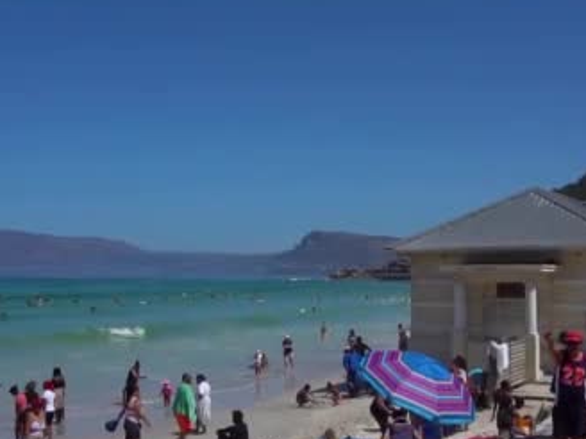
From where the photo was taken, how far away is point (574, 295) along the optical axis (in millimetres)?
22073

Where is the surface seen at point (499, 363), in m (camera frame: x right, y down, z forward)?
(4.01, 2.80, 19.40)

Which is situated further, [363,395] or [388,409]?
[363,395]

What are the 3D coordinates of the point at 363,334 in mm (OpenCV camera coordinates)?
(3819, 6243, 53907)

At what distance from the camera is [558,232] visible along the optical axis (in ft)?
73.3

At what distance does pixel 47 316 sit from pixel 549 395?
6218 centimetres

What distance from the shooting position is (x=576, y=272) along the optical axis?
22092mm

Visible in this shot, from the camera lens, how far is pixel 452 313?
908 inches

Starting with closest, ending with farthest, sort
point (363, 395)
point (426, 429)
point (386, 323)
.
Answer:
point (426, 429)
point (363, 395)
point (386, 323)

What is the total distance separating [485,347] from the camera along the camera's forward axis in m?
22.1

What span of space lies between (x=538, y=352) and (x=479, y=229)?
11.7 feet

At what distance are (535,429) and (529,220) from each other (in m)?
9.47

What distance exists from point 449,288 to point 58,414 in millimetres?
9309

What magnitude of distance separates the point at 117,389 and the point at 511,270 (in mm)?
12683

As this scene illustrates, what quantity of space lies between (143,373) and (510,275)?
51.6 ft

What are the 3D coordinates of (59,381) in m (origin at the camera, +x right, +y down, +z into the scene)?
(-4.78, 3.31, 20.32)

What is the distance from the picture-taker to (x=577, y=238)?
72.0ft

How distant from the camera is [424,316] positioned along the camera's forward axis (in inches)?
927

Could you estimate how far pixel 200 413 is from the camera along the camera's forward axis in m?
20.1

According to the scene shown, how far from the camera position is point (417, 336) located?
23717 mm

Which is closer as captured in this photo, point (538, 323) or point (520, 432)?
point (520, 432)

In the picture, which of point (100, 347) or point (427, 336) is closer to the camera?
point (427, 336)

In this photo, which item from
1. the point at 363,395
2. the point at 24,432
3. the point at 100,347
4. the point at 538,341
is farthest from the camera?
the point at 100,347
